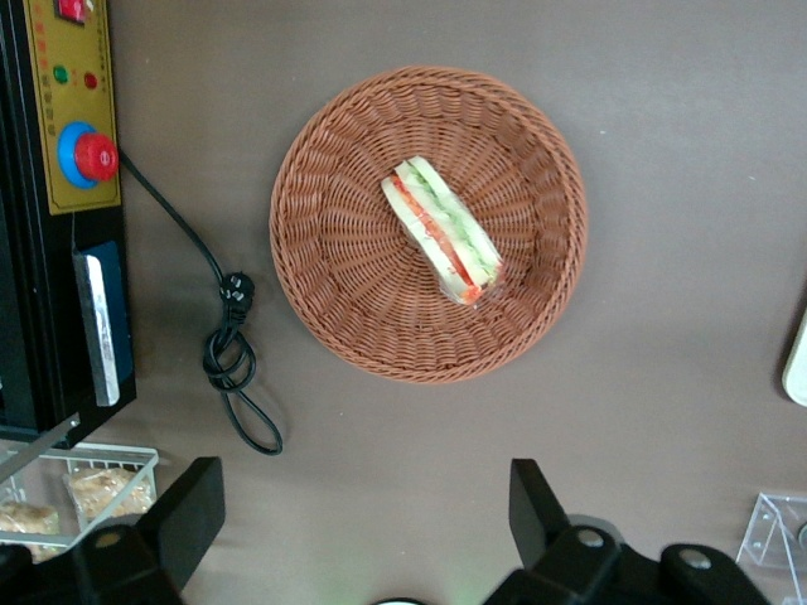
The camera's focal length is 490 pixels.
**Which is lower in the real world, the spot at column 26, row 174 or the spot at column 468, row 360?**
spot at column 468, row 360

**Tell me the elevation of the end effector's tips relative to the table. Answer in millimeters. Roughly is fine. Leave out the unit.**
367

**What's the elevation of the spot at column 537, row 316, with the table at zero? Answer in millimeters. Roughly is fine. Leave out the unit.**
54

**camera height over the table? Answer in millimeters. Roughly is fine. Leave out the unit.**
505

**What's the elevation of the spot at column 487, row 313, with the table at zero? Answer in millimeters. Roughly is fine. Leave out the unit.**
15

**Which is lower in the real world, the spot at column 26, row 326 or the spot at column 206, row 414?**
spot at column 206, row 414

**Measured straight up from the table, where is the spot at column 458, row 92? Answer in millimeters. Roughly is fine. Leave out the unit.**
47

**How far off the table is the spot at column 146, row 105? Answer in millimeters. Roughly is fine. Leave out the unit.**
0

